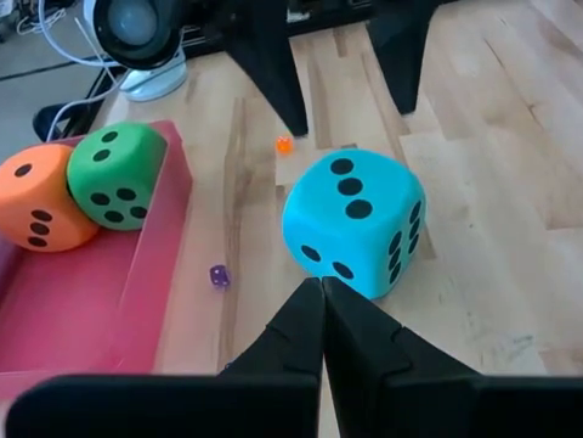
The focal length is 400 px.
The big dice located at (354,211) is the target. Which way does the orange die located at (33,212) have to move in the image to reach it, right or left?
1. left
2. right
=> 2
Does the bright green die located at (117,158) stay within the width that fits between gripper fingers opened to 40 mm?
1. No
2. Yes
=> 1
Toward the bright green die located at (117,158): must the big dice shift left or right in the frame?
1. left
2. right
=> 1
